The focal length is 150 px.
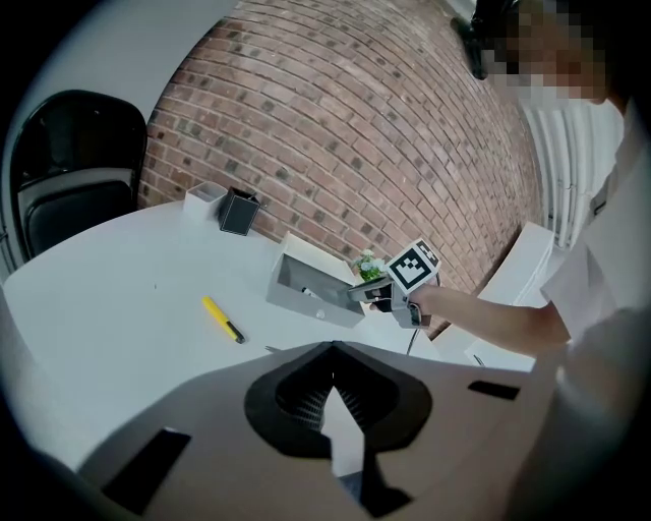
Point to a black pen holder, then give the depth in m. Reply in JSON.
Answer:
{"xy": [239, 213], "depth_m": 0.403}

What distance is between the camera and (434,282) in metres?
0.26

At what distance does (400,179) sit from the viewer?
1.739 ft

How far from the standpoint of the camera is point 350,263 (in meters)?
0.67

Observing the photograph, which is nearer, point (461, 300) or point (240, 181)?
point (461, 300)

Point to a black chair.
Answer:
(71, 194)

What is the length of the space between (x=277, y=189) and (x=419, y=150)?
57.9 cm

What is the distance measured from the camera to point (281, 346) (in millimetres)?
235

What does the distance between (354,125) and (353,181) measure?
0.20 metres

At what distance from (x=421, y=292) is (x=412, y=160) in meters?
0.55

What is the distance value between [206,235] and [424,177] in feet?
2.63

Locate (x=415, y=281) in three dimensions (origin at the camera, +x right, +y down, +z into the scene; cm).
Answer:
(14.3, 3.0, 23.1)

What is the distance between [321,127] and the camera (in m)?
0.42

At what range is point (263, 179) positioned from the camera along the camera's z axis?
0.47m

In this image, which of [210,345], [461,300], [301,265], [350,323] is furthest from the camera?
[301,265]

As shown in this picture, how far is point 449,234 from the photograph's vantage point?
681mm

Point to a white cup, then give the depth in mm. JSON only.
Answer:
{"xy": [204, 198], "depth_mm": 382}

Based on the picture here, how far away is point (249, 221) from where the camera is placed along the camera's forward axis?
1.443ft

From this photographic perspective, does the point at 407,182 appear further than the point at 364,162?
Yes

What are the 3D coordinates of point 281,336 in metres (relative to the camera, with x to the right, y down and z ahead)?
(-0.083, 0.131, 0.253)
